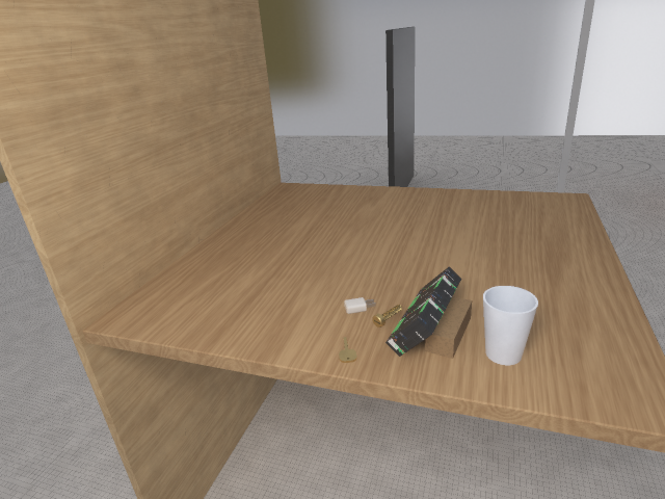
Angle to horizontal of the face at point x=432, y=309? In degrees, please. 41 degrees.
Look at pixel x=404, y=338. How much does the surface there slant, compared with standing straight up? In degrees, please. 0 degrees.
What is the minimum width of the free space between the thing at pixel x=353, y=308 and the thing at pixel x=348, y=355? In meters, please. 0.068 m.
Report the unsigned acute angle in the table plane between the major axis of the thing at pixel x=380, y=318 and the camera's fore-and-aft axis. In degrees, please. 50 degrees.
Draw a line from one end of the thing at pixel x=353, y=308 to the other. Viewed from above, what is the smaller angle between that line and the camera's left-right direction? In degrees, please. 10 degrees.
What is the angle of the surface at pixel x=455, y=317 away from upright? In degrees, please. 90 degrees.
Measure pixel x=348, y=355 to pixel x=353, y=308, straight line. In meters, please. 0.118 m.
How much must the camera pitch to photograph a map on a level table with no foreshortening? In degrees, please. 64 degrees.
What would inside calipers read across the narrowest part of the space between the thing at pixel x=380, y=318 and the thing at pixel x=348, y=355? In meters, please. 0.058 m.
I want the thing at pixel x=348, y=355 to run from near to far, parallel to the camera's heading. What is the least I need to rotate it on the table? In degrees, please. 2 degrees.
